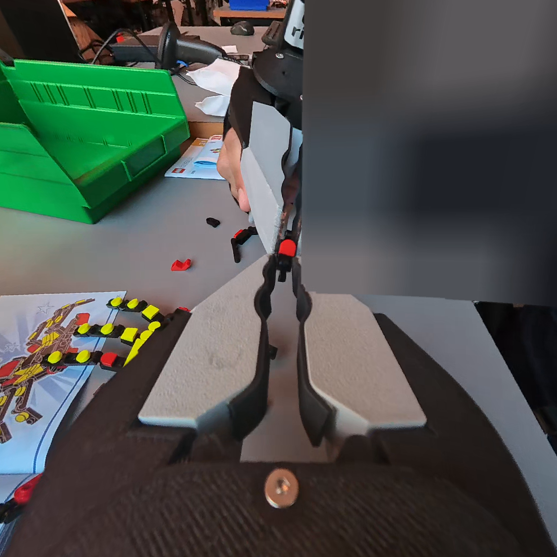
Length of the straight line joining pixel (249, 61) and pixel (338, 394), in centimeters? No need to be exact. 93
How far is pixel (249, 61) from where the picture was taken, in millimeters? 775
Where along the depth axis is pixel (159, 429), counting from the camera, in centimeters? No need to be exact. 6
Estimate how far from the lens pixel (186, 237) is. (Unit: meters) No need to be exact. 0.30
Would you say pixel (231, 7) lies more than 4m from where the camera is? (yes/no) no
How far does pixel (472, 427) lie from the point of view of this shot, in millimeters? 61
